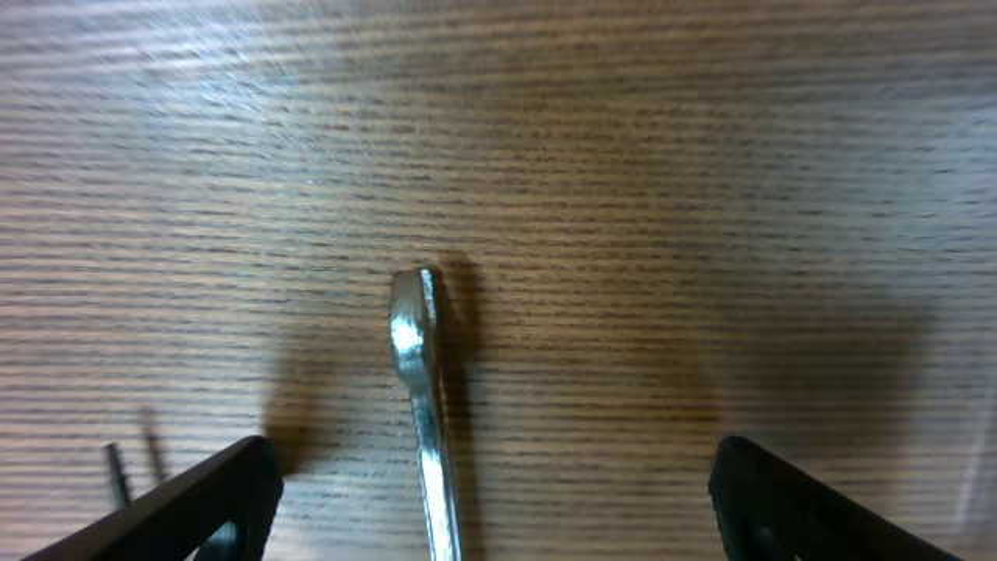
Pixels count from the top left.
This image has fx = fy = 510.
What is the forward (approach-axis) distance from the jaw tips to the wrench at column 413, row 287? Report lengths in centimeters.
About 0.7 cm.

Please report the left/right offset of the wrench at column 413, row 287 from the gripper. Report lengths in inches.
0.5 in left.

